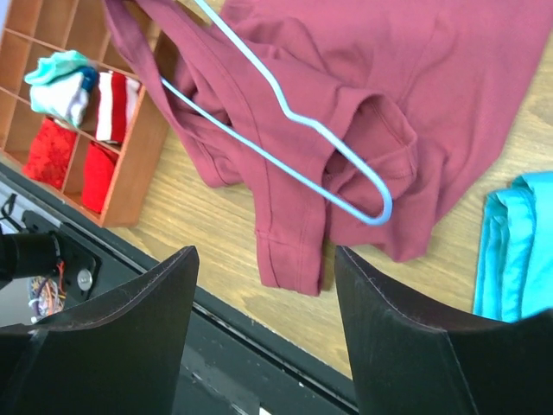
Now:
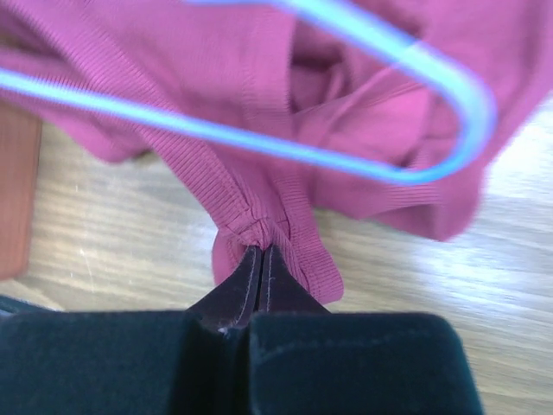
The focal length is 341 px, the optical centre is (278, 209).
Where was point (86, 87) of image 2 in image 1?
[190, 128]
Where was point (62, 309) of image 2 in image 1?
[150, 254]
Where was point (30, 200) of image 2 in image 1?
[148, 182]
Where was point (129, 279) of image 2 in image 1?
[192, 242]
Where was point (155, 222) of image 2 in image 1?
[214, 209]
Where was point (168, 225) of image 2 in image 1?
[221, 212]
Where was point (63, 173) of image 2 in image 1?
[170, 169]
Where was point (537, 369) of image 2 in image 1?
hidden
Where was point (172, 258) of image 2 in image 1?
[219, 234]
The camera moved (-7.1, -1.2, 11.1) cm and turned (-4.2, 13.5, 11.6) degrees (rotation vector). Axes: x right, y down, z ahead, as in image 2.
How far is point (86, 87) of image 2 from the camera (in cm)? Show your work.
Same point in image 1: (190, 128)
Lens distortion: small
Corrected for the turn = (190, 128) rotated by (4.2, -13.5, -11.6) degrees = (75, 122)
Disparity in y = 122 − 87 = 35 px
Pixels from centre = 122 − 209 = -87 px
Depth = (focal length × move down − pixels from centre × move ahead) / disparity = (341 × (-1.2) − (-87) × 11.1) / 35 = (-409.2 − (-965.7)) / 35 = 556.5 / 35 = 15.9 cm
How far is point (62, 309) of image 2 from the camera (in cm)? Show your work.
Same point in image 1: (150, 254)
Lens distortion: small
Corrected for the turn = (150, 254) rotated by (4.2, -13.5, -11.6) degrees = (61, 269)
Disparity in y = 269 − 309 = -40 px
Pixels from centre = 269 − 209 = 60 px
Depth = (focal length × move down − pixels from centre × move ahead) / disparity = (341 × (-1.2) − 60 × 11.1) / (-40) = (-409.2 − 666) / (-40) = -1075.2 / (-40) = 26.9 cm
